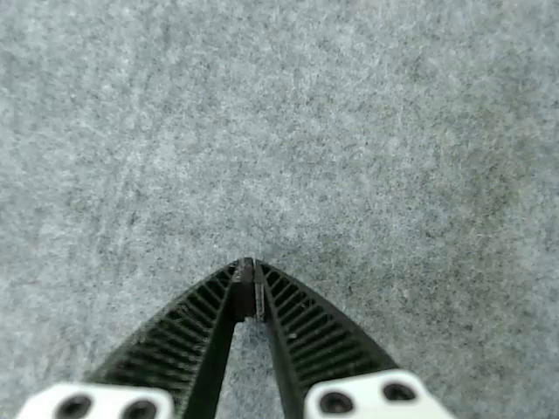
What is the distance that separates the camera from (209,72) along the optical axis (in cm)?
14.0

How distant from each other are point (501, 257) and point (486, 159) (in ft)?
0.11

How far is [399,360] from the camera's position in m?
0.13

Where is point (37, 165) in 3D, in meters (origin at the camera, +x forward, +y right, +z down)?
(0.141, -0.082, -0.014)

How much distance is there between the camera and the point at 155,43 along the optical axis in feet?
0.47

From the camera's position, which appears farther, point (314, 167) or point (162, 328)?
point (314, 167)

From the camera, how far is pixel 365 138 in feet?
0.45

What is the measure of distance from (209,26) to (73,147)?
0.06 meters

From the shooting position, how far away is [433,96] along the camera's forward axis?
0.14 meters

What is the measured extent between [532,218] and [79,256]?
6.03 inches

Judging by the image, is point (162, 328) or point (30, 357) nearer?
point (162, 328)

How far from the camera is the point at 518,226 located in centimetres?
13.2

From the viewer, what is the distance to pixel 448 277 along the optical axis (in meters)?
0.13

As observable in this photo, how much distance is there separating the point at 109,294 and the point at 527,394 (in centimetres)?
14.1

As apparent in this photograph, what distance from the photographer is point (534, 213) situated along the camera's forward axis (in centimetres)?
13.2

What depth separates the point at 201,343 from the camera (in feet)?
0.30

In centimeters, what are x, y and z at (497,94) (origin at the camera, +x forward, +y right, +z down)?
(13.5, 7.7, -3.7)

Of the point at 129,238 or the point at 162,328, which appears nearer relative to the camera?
the point at 162,328

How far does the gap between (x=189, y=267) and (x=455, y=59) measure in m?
0.12

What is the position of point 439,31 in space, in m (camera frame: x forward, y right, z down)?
(0.137, 0.059, -0.059)

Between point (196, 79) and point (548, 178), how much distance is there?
0.406 ft
